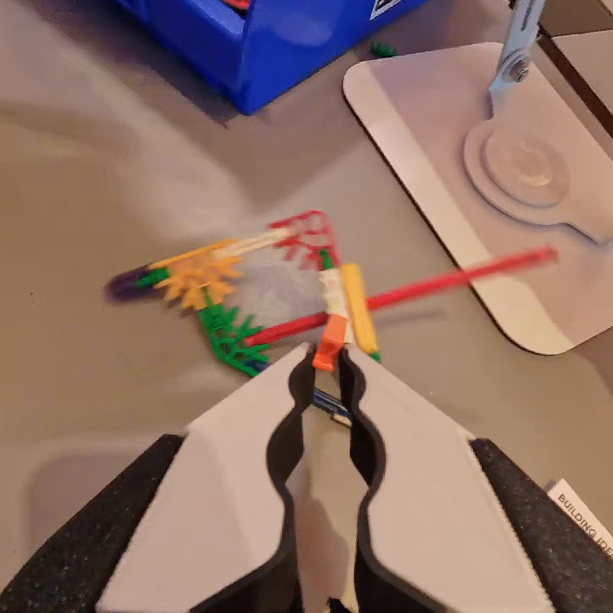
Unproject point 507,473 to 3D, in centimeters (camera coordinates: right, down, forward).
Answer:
(3.8, 3.2, 8.0)

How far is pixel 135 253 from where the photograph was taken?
23.3 centimetres

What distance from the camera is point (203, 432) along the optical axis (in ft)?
0.308

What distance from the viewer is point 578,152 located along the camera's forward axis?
33.8 cm

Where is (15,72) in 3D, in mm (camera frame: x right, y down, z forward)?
(-149, -113, 276)

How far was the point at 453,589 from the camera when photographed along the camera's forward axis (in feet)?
0.191

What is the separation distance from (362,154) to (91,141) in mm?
148

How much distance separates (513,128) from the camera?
32.5 cm

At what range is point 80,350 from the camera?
202 mm

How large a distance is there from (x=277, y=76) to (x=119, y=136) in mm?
92

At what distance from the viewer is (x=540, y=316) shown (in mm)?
257

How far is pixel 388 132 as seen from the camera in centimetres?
30.9

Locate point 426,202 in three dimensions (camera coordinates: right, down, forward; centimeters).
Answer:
(7.2, -5.5, 28.5)

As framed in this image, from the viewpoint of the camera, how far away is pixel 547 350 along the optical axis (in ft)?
0.807
